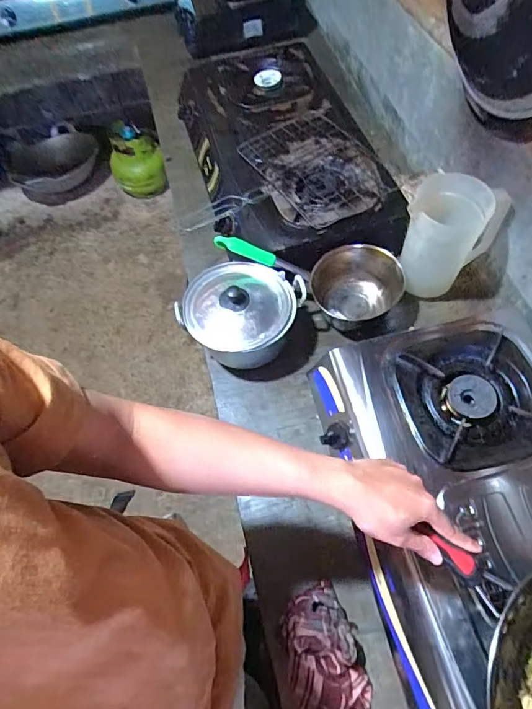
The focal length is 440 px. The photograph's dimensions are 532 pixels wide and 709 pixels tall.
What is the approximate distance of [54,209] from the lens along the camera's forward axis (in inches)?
84.15

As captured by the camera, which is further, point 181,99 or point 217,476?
point 181,99

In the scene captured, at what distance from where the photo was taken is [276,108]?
1.088 metres

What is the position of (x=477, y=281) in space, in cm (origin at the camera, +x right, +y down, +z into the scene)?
(45.0, -15.5, 92.7)

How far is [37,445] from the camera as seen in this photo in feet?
1.043

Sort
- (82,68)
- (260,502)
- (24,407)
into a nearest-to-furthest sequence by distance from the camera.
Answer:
(24,407)
(260,502)
(82,68)

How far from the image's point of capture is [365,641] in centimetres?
64.5

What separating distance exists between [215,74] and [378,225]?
2.035ft

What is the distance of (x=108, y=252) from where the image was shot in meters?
1.899

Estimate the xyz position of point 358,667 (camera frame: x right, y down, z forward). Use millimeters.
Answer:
(130, 439, 609)

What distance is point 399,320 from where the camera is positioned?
925mm

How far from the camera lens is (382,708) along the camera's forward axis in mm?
604

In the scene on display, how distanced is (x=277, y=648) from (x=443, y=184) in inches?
32.97

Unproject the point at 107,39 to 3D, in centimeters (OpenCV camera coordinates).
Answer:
(-54.7, -108.9, 150.2)

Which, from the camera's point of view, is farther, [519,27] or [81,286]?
[81,286]

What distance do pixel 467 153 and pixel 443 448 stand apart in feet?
2.021

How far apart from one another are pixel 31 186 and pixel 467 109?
1.973 m

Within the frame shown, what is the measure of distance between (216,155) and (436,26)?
52.3cm

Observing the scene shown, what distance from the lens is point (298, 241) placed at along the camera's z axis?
869 mm

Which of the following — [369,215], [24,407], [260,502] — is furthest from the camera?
[369,215]

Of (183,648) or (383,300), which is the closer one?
(183,648)

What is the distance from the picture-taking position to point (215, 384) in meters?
0.858

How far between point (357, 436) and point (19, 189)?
7.224ft
